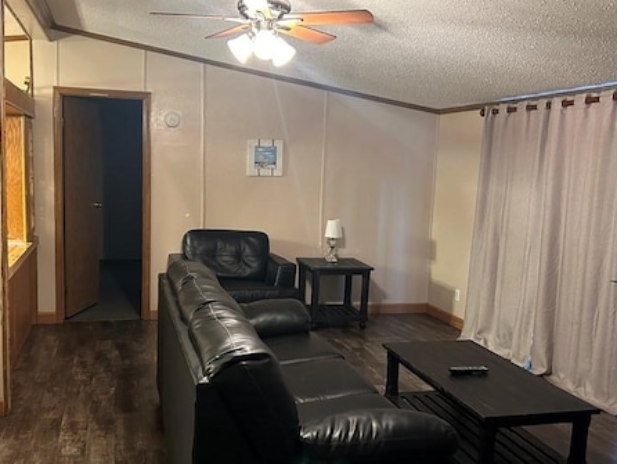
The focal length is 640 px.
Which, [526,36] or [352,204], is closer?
[526,36]

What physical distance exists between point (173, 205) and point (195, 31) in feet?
5.63

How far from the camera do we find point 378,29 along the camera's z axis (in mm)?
3970

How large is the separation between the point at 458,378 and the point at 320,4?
2201 millimetres

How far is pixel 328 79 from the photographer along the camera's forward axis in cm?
582

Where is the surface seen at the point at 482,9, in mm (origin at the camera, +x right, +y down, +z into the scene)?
(856, -1098, 3215)

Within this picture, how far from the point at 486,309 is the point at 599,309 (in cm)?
128

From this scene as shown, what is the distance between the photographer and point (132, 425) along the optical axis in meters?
3.48

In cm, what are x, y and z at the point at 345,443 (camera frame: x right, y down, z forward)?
(12, 70, 208)

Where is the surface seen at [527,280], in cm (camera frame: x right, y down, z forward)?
(164, 37, 483)

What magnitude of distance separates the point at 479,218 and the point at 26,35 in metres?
4.05

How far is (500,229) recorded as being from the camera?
527cm

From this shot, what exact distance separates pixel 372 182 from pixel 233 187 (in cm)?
140

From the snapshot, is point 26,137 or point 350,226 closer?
point 26,137

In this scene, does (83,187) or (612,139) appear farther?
(83,187)

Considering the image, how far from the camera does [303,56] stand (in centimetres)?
509

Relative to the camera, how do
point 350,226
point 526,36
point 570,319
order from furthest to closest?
point 350,226 > point 570,319 > point 526,36

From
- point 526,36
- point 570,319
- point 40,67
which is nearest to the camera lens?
point 526,36

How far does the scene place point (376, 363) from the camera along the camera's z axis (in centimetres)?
482

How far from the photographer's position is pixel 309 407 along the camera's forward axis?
2.69 metres

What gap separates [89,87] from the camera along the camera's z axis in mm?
5544

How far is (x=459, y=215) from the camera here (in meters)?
6.11

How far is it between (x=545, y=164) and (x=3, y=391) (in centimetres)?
392
